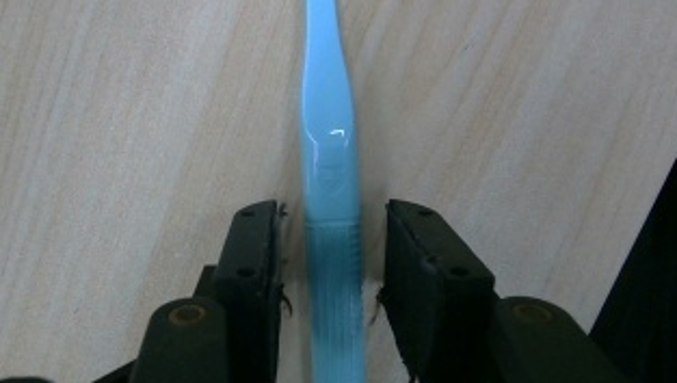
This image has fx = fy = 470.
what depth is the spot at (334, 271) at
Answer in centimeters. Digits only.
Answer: 10.1
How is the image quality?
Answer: Slightly soft and grainy
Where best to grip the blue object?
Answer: On its ribbed section
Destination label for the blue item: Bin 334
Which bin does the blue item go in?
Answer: The blue item goes in Bin 334.
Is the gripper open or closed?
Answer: Open
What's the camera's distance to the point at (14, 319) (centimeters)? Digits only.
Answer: 10.7
